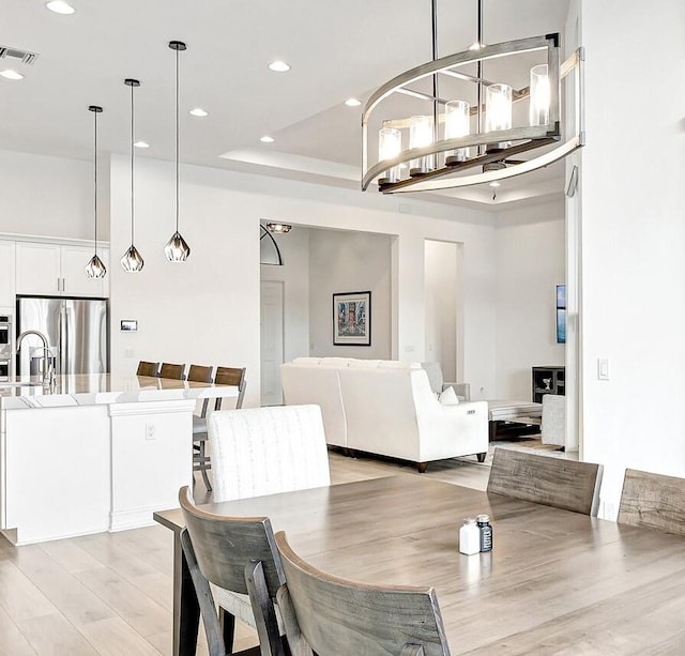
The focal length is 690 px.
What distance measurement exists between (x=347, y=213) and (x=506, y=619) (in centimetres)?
803

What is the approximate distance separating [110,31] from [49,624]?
11.2ft

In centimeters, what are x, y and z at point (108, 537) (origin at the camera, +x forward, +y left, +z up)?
(416, 141, -127)

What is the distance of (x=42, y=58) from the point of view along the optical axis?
15.6ft

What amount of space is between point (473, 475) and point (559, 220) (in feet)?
17.8

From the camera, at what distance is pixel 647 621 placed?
126 centimetres

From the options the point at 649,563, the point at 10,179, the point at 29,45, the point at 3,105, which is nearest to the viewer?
the point at 649,563

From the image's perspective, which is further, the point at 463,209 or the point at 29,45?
the point at 463,209

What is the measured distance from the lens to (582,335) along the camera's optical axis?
3617 mm

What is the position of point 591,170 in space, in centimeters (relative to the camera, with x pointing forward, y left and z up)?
(359, -130, 82)

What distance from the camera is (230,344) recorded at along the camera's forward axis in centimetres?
807

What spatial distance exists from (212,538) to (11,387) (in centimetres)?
381

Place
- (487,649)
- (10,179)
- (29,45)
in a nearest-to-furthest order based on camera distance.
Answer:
(487,649)
(29,45)
(10,179)

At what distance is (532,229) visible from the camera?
34.1ft

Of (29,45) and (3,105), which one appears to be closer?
(29,45)

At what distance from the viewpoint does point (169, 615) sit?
2.95 metres

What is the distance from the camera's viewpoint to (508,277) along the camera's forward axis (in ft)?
35.3

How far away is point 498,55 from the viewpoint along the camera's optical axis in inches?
72.1

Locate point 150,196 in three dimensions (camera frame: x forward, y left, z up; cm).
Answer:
(748, 209, 143)

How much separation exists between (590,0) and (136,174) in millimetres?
5189

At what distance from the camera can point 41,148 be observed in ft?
23.1

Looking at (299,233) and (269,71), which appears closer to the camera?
(269,71)

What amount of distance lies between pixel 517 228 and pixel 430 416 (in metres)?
5.55
